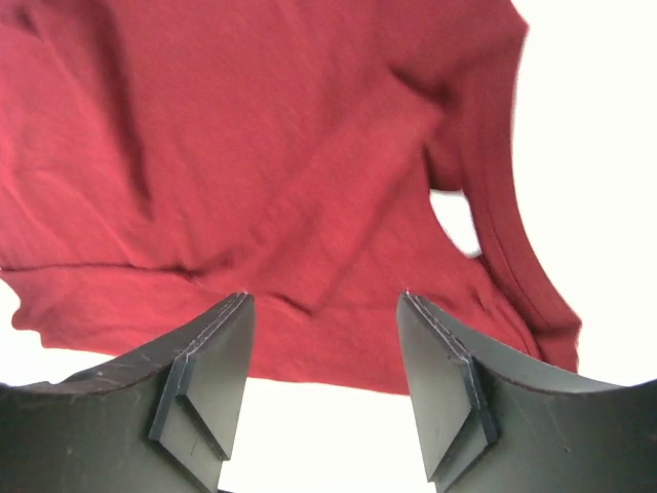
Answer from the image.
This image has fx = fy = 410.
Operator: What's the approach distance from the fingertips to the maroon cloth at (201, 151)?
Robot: Approx. 146 mm.
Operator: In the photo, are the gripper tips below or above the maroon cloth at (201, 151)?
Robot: The gripper tips appear below the maroon cloth at (201, 151) in the photo.
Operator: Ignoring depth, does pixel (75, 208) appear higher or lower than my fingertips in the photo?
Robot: In the photo, pixel (75, 208) appears higher than the fingertips.
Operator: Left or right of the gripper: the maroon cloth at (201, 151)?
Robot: My answer: left.
